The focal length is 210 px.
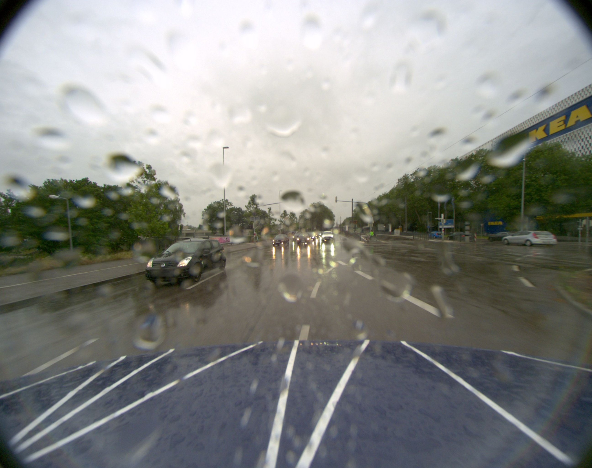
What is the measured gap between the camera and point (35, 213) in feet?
91.0

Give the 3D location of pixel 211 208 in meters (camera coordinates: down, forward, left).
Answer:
(-9.13, 69.49, 28.71)

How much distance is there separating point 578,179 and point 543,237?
27653 millimetres

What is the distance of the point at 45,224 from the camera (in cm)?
2832

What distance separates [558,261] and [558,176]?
38831mm

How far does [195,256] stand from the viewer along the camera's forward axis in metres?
7.21

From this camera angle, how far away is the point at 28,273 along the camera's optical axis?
8487 mm

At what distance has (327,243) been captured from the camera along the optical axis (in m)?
34.6

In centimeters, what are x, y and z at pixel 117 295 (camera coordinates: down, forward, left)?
(176, 622, 538)

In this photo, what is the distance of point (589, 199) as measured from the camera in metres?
32.1

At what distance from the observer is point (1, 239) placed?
86.7 feet

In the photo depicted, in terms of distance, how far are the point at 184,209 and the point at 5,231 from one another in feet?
91.2

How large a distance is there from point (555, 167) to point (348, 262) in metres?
46.8

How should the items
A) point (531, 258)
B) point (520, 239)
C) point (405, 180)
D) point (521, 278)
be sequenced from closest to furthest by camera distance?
1. point (521, 278)
2. point (531, 258)
3. point (520, 239)
4. point (405, 180)

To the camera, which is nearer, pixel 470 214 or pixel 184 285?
pixel 184 285

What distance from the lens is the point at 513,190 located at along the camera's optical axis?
37.4m

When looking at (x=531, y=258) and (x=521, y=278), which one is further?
(x=531, y=258)

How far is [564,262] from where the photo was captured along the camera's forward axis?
9754 millimetres

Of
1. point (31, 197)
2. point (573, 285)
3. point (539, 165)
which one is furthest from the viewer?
point (539, 165)

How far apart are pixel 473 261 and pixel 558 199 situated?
129 ft

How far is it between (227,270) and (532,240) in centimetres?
2661

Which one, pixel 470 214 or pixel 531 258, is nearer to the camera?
pixel 531 258

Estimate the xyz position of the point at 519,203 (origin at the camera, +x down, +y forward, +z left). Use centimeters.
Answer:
(-560, 3576, -3823)
